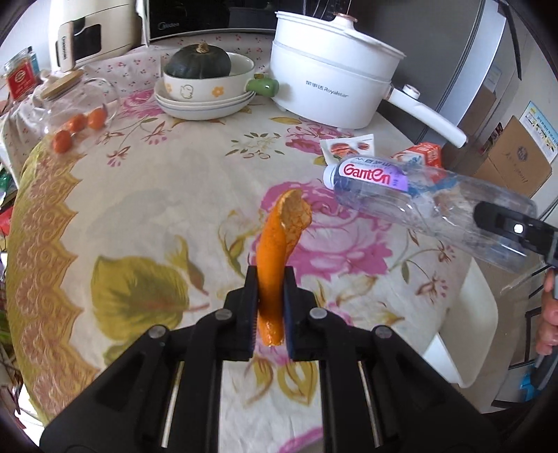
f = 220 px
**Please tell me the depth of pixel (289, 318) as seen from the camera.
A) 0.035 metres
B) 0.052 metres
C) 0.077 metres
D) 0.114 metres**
C

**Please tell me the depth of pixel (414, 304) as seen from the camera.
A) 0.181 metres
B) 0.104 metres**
A

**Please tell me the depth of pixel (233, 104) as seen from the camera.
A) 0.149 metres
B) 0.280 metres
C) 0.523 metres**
B

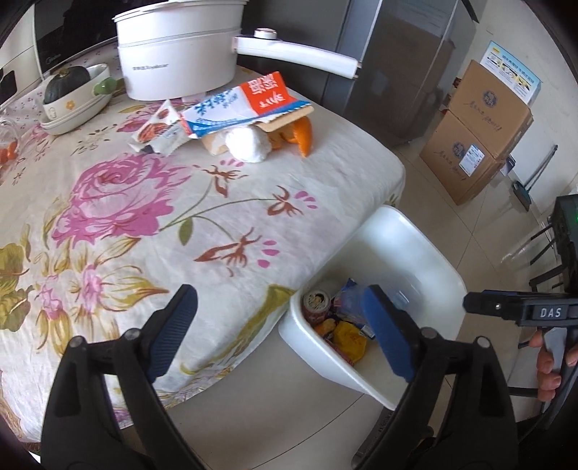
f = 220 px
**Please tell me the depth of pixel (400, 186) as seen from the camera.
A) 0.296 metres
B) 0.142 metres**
A

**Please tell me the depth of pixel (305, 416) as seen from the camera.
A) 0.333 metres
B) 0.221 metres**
A

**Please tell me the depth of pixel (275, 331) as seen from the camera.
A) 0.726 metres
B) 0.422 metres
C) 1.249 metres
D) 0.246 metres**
B

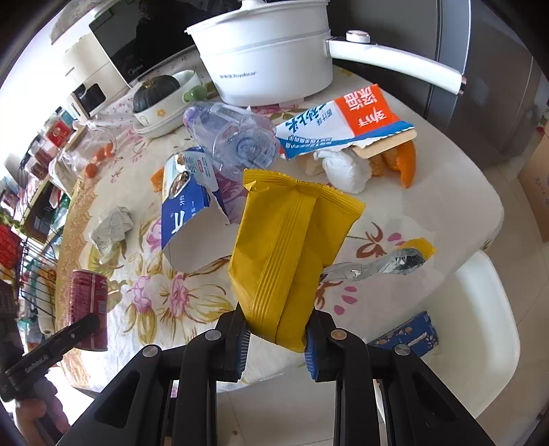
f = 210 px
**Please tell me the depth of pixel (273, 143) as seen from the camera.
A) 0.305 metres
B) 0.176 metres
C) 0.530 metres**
B

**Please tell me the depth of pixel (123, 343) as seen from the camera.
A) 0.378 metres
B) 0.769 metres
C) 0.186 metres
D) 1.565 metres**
C

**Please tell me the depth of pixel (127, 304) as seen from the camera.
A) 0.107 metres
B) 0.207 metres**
B

